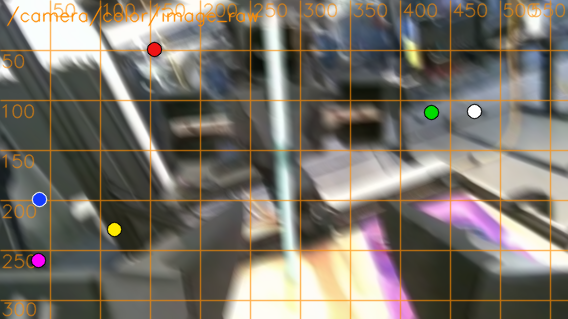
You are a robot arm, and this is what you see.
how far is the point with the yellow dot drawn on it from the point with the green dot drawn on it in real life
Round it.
The distance from the point with the green dot drawn on it to the point with the yellow dot drawn on it is 12 ft.
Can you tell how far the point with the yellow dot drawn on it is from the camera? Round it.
The depth of the point with the yellow dot drawn on it is 2 ft.
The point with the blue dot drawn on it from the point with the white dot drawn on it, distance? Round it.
The point with the blue dot drawn on it and the point with the white dot drawn on it are 13 ft apart.
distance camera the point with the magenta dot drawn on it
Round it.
The estimated depth of the point with the magenta dot drawn on it from the camera is 2 ft.
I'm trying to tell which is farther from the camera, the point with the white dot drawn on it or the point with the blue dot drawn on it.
Between the point with the white dot drawn on it and the point with the blue dot drawn on it, the object deeper in the scene is the point with the white dot drawn on it.
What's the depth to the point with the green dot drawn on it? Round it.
The image puts the point with the green dot drawn on it at a depth of 12 ft.
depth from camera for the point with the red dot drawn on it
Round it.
The point with the red dot drawn on it appears at a camera distance of 11 ft.
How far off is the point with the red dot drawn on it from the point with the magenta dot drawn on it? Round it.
The 3D distance between the point with the magenta dot drawn on it and the point with the red dot drawn on it comes to 10 ft.
